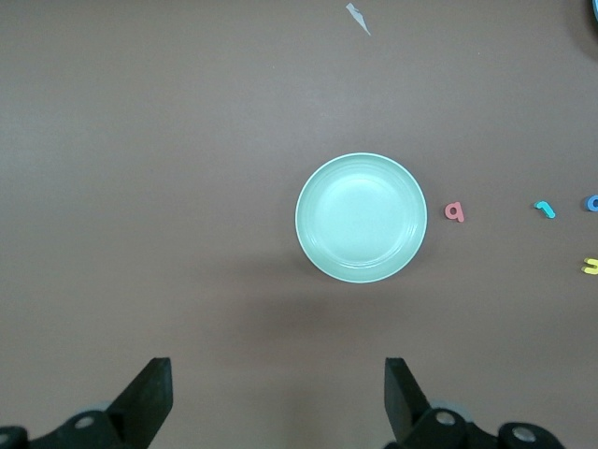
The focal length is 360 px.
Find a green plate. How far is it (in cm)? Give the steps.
Pixel: (360, 214)
Edge pixels: (314, 264), (407, 171)
Apparent span = sqrt((407 - 314)^2 + (264 - 171)^2) = 132 px
Actual span: about 19.6 cm
Depth = focal length * actual span / apparent span = 360 * 19.6 / 132 = 53.5 cm
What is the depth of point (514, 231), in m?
0.556
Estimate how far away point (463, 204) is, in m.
0.556
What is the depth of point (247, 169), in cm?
56.8
